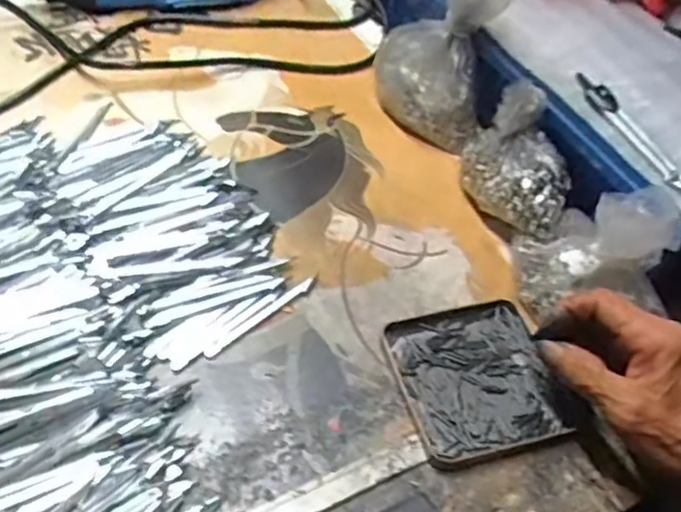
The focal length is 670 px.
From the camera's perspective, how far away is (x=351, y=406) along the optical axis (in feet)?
1.307

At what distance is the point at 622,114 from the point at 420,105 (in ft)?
0.498

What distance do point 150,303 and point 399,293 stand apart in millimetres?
167

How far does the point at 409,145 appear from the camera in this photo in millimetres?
565

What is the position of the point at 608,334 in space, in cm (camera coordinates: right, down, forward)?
(14.7, 4.3, 37.7)

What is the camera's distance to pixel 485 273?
0.478 m

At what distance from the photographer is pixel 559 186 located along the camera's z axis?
1.546ft

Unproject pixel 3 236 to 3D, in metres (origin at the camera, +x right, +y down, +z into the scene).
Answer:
(-0.212, -0.012, 0.409)

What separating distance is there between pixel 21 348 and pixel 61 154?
0.191 meters

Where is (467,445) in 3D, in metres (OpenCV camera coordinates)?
(0.073, 0.110, 0.391)

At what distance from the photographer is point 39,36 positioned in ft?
2.009

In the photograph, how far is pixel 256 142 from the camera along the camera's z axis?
21.40 inches

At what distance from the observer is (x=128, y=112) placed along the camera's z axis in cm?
55.5

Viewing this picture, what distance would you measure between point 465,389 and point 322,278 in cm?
12.0

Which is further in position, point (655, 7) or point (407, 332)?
point (655, 7)

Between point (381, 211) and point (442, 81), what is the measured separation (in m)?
0.127

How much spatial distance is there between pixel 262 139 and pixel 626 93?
270 mm

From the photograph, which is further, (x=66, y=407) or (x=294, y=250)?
(x=294, y=250)

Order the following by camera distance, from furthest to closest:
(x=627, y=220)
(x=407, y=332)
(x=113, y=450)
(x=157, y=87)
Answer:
(x=157, y=87) → (x=407, y=332) → (x=627, y=220) → (x=113, y=450)

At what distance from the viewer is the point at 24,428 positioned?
0.337 metres

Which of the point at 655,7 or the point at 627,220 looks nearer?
the point at 627,220

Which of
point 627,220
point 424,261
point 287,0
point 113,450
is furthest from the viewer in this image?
point 287,0

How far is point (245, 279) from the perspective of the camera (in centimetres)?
44.1
